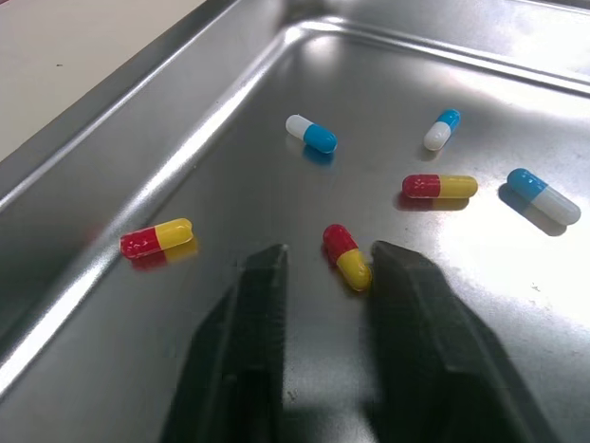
Estimate the distance that separates the surface at (298, 27) and the surface at (96, 280). (in cm) Answer: 13.6 centimeters
For this image, determine the depth of the surface at (96, 280). (in cm) Answer: 9.9 centimeters
The surface at (253, 9) — depth (cm)? Answer: 15.3 centimeters
